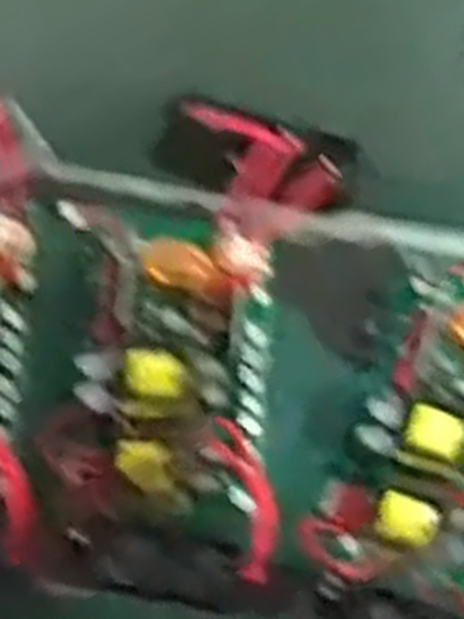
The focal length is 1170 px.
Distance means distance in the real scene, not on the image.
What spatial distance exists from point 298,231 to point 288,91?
0.59 meters

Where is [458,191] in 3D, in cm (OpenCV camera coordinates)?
(25.4, -13.2, 131.3)

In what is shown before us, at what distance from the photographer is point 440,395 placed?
2.471 feet

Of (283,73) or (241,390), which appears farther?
(283,73)

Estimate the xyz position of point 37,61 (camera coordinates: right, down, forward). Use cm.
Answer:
(-22.9, -29.1, 143.2)

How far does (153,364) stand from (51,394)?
73 mm

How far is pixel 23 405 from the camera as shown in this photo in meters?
0.77

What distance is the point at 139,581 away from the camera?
680mm

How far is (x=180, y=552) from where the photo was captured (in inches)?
26.74

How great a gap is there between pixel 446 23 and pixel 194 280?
0.61 meters

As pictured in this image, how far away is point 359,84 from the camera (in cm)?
133.7

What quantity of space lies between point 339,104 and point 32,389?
698 millimetres

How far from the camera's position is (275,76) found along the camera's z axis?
137.5 centimetres

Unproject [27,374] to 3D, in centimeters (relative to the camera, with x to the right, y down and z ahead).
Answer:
(-13.3, 4.3, 77.9)

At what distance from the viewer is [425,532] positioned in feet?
2.29

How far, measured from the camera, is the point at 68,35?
141.0 centimetres

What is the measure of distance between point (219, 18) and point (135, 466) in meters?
0.77

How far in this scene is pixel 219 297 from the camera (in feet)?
2.55

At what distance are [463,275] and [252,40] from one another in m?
0.66
